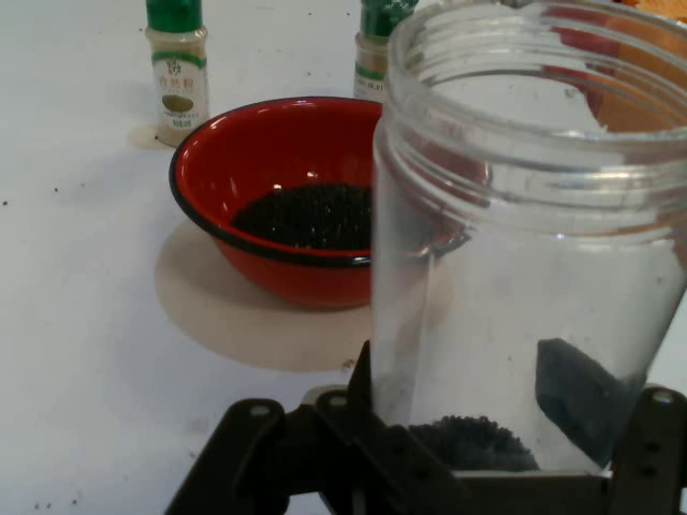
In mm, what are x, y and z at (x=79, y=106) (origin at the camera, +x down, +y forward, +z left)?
(-114, 491, 197)

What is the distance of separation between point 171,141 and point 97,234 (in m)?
0.11

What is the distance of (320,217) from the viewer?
354mm

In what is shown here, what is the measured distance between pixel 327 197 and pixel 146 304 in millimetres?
116

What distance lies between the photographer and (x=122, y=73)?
1.782ft

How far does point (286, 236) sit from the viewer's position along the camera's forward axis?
0.34 meters

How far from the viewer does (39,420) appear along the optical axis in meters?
0.27

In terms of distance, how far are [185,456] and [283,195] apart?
0.538 ft

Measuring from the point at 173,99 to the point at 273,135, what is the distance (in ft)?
0.31

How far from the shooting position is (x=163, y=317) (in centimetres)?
31.7

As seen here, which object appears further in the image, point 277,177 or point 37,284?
point 277,177

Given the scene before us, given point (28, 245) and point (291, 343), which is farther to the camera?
point (28, 245)

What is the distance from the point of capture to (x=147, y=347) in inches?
11.86

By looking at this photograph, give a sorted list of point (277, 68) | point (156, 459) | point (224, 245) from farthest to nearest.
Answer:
point (277, 68)
point (224, 245)
point (156, 459)

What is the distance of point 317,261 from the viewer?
10.74 inches

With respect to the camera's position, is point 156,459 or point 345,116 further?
point 345,116

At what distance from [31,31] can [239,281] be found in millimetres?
417

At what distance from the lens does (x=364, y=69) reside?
0.42 metres

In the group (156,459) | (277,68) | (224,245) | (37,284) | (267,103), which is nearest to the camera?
(156,459)

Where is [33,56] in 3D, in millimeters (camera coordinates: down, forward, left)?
(-173, 560, 264)

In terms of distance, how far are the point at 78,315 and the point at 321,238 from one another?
12.4cm

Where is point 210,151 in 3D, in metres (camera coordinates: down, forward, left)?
(-0.057, 0.348, 0.071)

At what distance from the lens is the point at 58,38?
0.59 meters
